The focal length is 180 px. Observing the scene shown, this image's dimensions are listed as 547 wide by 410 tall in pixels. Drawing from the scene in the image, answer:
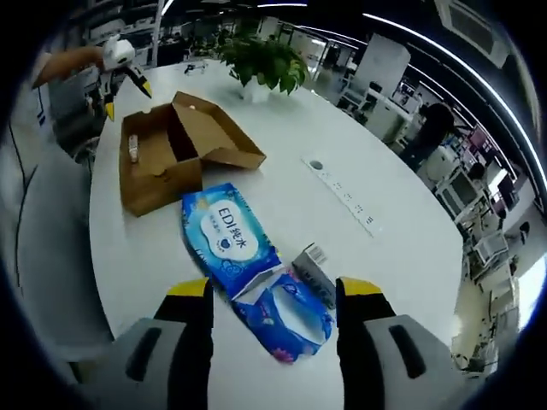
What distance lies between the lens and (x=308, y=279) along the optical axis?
27.7 cm

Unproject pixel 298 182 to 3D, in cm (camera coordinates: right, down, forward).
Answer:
(6.0, -4.8, 43.6)

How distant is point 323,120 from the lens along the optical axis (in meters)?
0.74

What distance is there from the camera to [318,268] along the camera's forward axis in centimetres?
24.5

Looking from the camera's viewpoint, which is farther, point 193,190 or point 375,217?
point 375,217

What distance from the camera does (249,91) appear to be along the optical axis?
2.116 feet

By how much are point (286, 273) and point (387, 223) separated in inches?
13.79

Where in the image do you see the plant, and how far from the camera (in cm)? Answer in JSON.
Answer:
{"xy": [261, 60], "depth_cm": 51.0}

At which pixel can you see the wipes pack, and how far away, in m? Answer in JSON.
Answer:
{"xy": [226, 243], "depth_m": 0.263}

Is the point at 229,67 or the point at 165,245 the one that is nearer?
the point at 165,245

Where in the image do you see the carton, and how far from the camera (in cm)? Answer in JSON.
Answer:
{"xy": [314, 272], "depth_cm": 25.4}

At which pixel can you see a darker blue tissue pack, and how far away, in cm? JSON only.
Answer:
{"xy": [286, 312], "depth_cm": 19.7}

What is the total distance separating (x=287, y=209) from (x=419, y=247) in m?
0.43

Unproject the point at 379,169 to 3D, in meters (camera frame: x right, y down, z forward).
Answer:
(0.396, -0.123, 0.592)

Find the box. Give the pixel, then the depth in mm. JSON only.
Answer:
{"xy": [171, 158], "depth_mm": 387}

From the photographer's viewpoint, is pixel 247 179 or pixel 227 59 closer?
pixel 247 179

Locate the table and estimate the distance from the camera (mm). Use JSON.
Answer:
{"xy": [342, 154], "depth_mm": 579}

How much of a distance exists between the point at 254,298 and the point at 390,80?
18.707ft

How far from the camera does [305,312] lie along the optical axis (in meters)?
0.20

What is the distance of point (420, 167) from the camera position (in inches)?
79.34

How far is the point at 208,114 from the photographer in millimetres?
507

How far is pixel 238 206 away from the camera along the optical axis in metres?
0.30

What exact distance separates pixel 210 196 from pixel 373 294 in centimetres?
28.4
